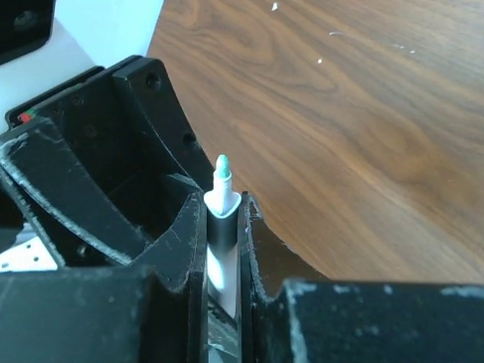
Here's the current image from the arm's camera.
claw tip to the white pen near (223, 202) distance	0.03 m
